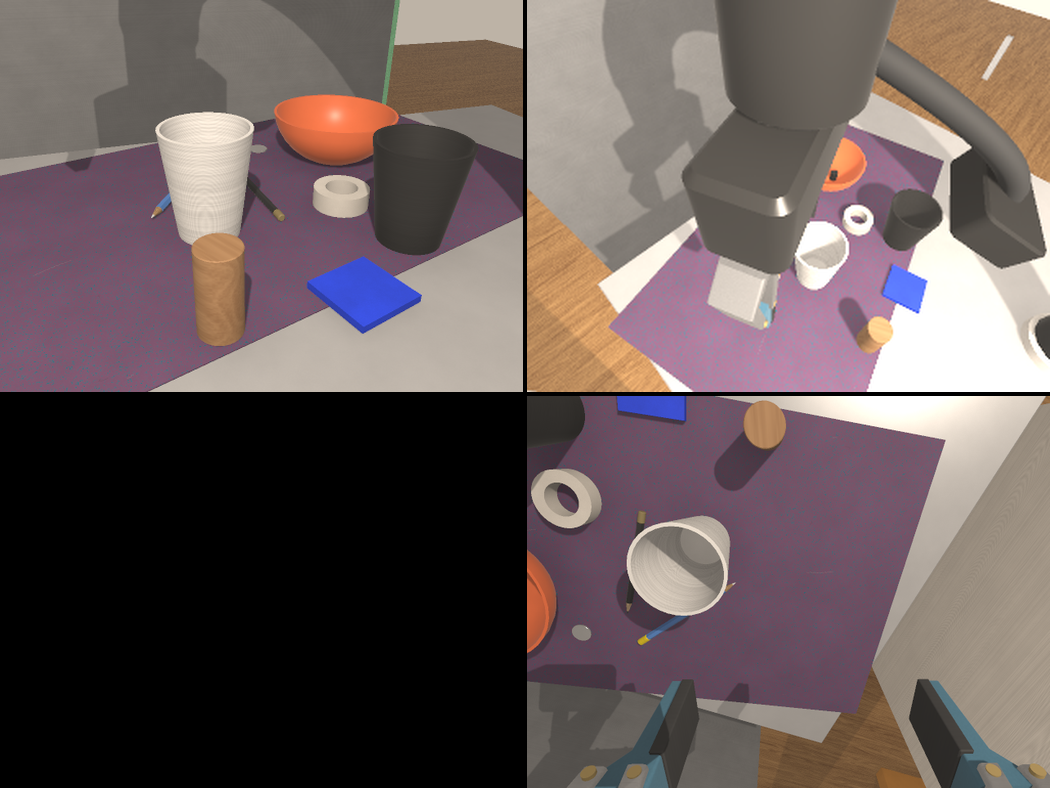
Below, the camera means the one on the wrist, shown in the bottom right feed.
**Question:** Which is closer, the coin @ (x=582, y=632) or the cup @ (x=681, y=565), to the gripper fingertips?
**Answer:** The cup.

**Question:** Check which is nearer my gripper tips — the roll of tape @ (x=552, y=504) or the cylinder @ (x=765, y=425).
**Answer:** The cylinder.

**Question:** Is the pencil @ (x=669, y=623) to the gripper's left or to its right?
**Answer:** Left.

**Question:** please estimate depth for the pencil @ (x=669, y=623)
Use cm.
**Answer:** 37 cm.

